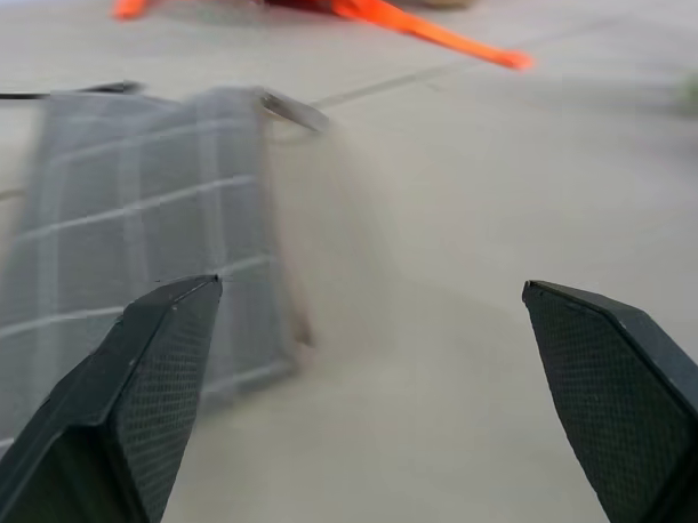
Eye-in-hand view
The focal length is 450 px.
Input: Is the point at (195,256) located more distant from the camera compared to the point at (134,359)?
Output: yes
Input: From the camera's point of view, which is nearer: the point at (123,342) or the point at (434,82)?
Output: the point at (123,342)
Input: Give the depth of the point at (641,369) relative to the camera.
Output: 6.5 cm
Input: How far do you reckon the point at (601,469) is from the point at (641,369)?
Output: 2.1 cm
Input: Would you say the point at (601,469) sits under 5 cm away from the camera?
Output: no
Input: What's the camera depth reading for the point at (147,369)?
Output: 6.4 cm
